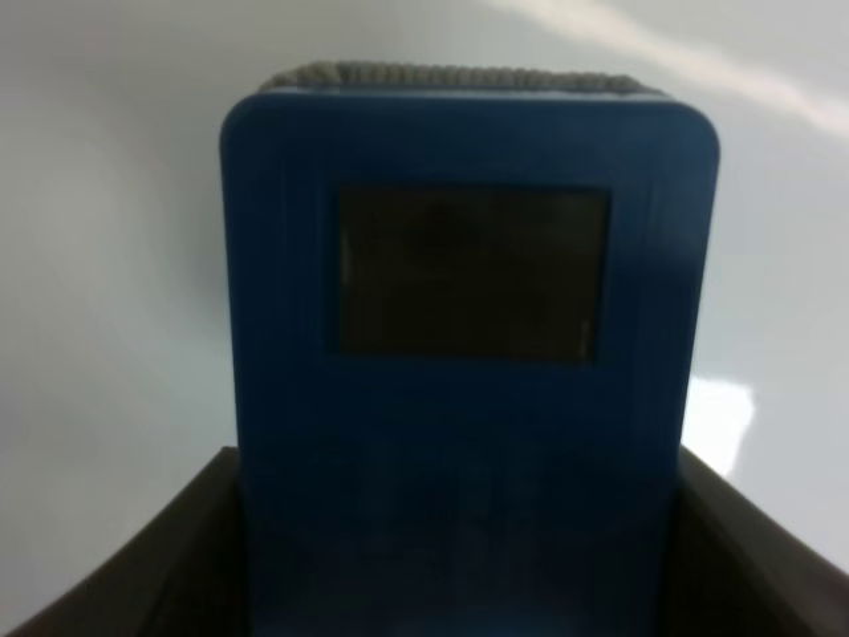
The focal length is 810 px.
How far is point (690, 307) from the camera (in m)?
0.090
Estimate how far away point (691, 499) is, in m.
0.096
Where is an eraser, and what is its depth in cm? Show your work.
Position in the image: (471, 373)
Opposite edges: (234, 358), (690, 358)
Size in the image = 690 - 234 = 456 px
True size ≈ 5.2 cm
Distance = focal length * true size / size in the image = 810 * 5.2 / 456 = 9.2 cm
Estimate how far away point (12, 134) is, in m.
0.185
